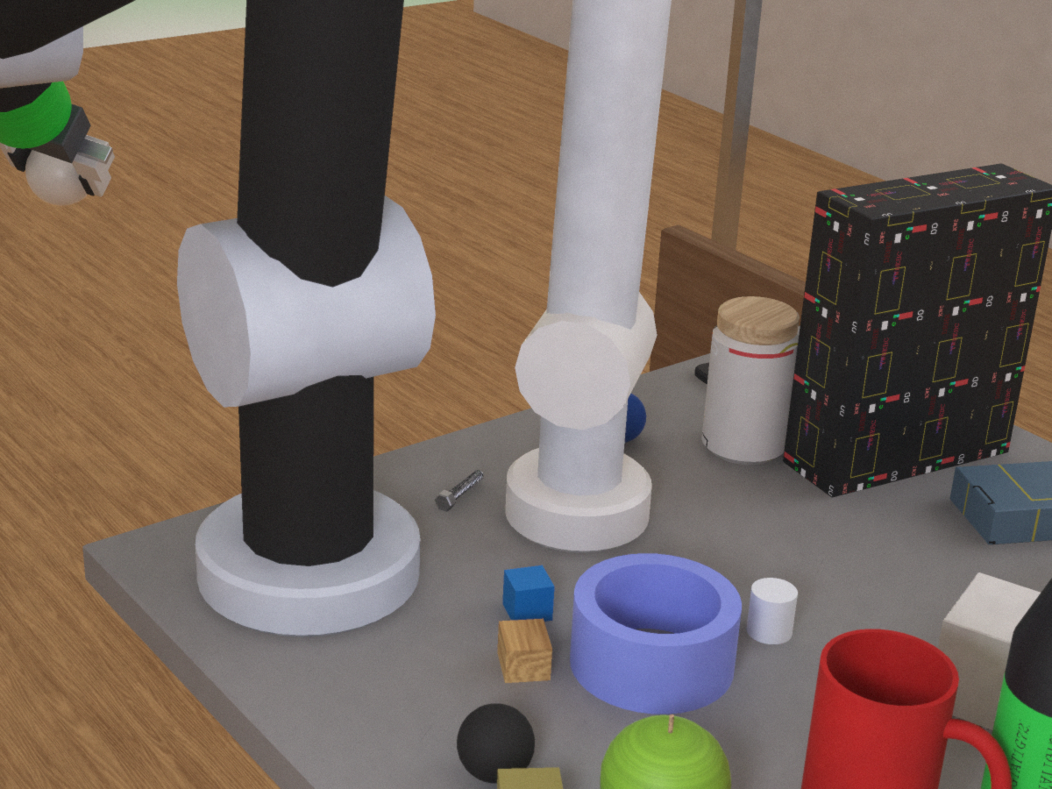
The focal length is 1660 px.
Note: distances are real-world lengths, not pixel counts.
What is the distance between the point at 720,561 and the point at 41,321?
2743 mm

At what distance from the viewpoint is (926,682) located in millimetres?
856

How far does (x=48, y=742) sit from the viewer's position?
2325 mm

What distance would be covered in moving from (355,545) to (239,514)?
0.299 feet

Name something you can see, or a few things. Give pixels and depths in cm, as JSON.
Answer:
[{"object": "ball", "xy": [494, 741], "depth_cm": 88.9}, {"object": "bolt", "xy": [451, 495], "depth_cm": 117.1}]

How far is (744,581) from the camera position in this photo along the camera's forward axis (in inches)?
43.62

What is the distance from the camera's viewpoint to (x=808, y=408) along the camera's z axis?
4.000ft

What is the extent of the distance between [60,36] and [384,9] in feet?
1.069

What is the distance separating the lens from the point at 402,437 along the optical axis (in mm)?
3184

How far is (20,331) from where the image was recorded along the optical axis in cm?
353.9

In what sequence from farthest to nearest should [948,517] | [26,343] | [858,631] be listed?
[26,343]
[948,517]
[858,631]

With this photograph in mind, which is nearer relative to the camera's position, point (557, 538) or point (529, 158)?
point (557, 538)

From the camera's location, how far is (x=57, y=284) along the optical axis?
377.6cm

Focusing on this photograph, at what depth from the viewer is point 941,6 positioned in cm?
439.6

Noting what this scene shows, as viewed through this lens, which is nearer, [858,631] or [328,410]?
[858,631]

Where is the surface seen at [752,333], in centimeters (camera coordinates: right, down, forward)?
(16.4, -4.4, 120.4)

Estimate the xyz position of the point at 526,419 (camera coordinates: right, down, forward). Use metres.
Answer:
(0.000, 0.020, 1.306)

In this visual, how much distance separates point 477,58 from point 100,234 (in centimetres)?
199.3
